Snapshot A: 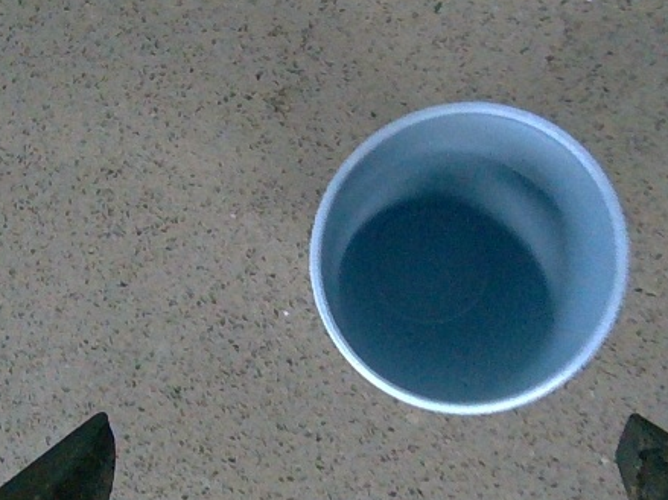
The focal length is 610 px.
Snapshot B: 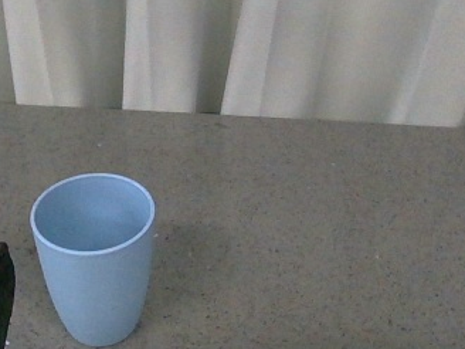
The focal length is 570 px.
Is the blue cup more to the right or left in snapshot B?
left
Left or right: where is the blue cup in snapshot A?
right
